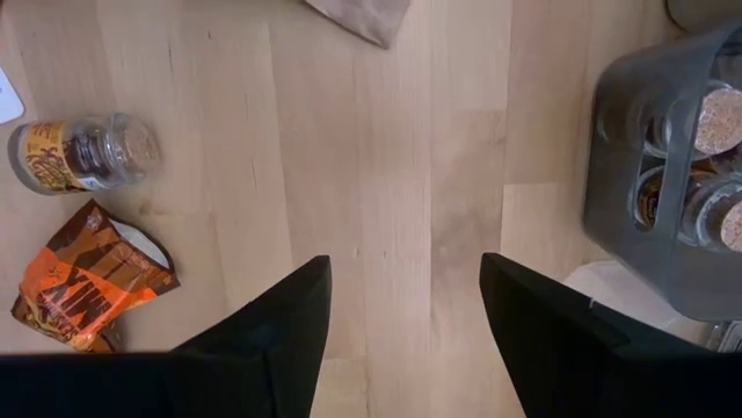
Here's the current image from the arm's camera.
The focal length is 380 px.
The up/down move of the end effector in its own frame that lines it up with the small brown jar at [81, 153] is 0.014 m up.
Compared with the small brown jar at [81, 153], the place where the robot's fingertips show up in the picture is lower.
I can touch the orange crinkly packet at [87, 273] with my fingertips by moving 0.177 m left, 0.057 m down and 0.096 m forward.
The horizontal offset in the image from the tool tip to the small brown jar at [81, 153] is 0.159 m left.
